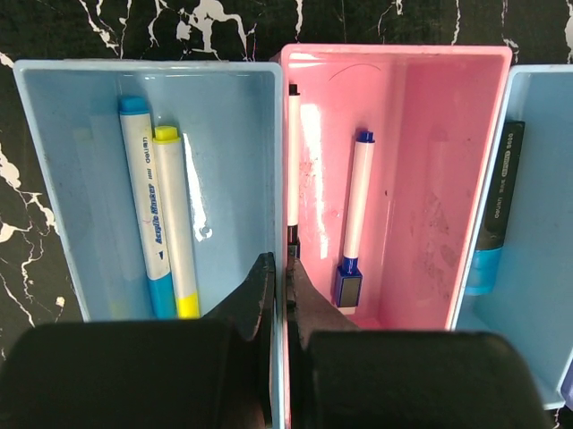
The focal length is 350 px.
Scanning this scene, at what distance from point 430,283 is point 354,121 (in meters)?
0.088

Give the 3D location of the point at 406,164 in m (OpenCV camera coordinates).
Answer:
(0.060, -0.027, 0.177)

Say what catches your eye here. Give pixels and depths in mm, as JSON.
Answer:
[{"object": "white-and-blue marker", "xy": [143, 201], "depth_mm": 169}, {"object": "yellow highlighter", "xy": [175, 223], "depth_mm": 178}, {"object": "pink bin", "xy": [430, 134], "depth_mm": 156}, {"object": "black-and-blue marker", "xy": [500, 210], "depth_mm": 199}]

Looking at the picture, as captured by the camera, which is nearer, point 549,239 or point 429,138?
point 429,138

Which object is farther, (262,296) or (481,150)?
(481,150)

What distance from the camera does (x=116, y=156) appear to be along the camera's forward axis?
0.509ft

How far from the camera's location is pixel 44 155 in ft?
0.374

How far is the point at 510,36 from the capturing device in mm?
180

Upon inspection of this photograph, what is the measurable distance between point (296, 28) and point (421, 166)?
0.088 metres

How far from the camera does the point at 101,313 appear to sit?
0.146m

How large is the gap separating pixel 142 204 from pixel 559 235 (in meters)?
0.207

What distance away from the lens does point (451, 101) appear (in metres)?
0.141

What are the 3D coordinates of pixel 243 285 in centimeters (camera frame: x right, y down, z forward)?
(-1.3, 2.1, 10.6)

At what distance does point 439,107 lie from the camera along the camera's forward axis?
0.149m

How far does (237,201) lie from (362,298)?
10.0cm

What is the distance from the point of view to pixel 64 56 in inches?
6.07

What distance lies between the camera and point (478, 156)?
129 millimetres

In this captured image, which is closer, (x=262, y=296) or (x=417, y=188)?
(x=262, y=296)
